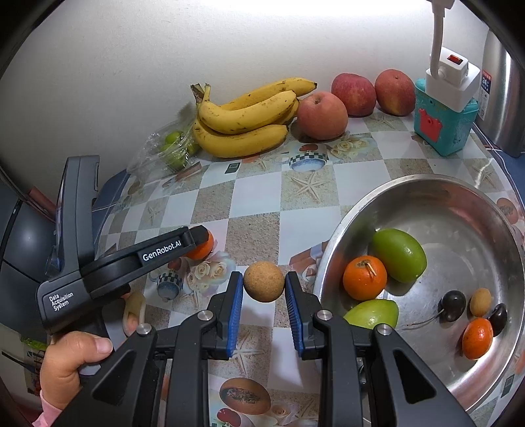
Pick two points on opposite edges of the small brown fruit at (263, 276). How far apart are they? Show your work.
Physical size ≈ 2.6 cm
Endpoints: (263, 261), (263, 302)
Apparent size = 302 - 261 = 41 px
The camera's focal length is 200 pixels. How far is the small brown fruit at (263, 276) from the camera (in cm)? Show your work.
Distance = focal length × physical size / apparent size = 200 × 2.6 / 41 = 12.7 cm
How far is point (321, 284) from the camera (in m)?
0.143
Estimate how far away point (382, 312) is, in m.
0.116
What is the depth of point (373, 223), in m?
0.164
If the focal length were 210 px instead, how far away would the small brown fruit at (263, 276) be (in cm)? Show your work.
Distance = focal length × physical size / apparent size = 210 × 2.6 / 41 = 13.3 cm
